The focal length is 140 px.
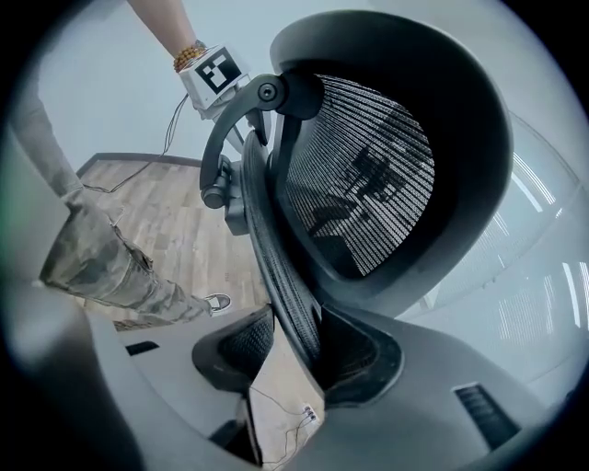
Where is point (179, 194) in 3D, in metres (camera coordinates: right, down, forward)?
(-1.078, -0.373, 1.048)

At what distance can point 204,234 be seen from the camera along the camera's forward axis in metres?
0.968

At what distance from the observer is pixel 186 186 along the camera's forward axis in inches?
44.64

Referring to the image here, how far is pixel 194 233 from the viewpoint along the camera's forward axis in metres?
0.930

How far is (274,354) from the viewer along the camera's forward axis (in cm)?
70.6

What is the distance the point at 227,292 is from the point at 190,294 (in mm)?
232

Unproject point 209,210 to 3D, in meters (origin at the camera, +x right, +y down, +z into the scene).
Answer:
(-0.769, -0.217, 1.113)

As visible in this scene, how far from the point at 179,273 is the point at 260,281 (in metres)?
0.557

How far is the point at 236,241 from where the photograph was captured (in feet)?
3.524

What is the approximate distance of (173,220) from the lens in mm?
892

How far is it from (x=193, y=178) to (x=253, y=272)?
3.934 ft

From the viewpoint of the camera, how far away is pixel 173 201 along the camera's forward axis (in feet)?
3.202

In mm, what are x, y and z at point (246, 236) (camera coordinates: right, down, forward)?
(-423, 20, 1144)

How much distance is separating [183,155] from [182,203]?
0.830 metres

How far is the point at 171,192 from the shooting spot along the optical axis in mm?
1014

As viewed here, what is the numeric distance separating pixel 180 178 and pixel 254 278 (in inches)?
50.58

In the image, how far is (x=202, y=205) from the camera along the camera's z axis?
1100 mm

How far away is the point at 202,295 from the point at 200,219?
0.621 metres
